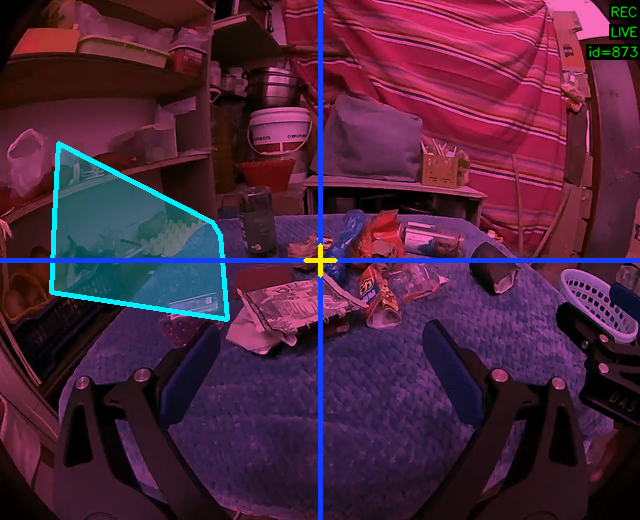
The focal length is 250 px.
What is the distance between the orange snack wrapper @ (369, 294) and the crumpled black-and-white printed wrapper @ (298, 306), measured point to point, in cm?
9.6
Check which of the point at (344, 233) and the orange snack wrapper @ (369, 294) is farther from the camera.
point at (344, 233)
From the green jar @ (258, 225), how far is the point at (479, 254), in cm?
35.2
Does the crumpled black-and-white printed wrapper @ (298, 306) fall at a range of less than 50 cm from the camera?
yes
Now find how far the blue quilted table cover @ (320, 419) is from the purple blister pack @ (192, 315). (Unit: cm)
20.0
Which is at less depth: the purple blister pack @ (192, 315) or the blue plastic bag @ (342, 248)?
purple blister pack
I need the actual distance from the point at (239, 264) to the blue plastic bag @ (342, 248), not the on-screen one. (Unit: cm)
18.1
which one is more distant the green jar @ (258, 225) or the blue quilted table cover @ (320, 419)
green jar
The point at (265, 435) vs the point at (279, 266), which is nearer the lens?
point at (265, 435)
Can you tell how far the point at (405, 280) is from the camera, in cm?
35.2
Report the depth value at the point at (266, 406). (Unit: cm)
17.7
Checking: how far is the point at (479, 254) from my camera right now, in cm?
33.0
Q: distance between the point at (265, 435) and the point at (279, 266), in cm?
26.4
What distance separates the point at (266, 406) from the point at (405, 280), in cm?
26.1
